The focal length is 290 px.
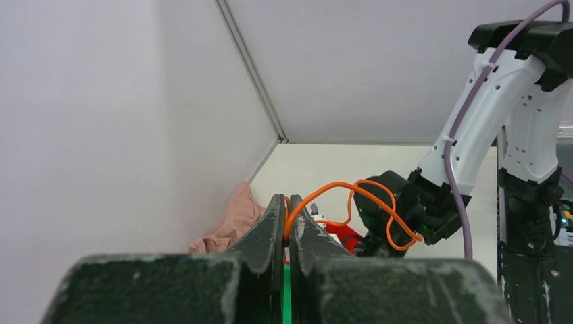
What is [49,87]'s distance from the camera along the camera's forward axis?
54.7 cm

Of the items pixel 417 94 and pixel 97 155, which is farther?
pixel 417 94

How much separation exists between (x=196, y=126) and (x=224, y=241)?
1.109ft

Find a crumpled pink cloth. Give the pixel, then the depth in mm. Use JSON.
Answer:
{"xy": [233, 220], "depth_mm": 775}

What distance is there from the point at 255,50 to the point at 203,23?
189 mm

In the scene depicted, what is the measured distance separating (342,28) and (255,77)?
1.178 feet

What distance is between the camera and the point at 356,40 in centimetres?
81.1

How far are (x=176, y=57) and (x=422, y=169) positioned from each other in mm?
683

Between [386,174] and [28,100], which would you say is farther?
[28,100]

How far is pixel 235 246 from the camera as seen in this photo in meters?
0.084

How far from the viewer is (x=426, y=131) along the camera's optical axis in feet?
2.994

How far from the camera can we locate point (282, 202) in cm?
12.8

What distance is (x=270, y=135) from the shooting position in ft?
3.758

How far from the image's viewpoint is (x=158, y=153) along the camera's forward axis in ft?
2.434

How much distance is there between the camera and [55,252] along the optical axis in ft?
1.847

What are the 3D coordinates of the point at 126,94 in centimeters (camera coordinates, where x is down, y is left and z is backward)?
(-15.9, 38.0, -66.9)

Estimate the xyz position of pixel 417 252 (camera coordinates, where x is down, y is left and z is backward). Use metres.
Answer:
(0.192, -0.271, -0.621)

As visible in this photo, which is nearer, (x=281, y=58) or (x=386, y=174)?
(x=386, y=174)
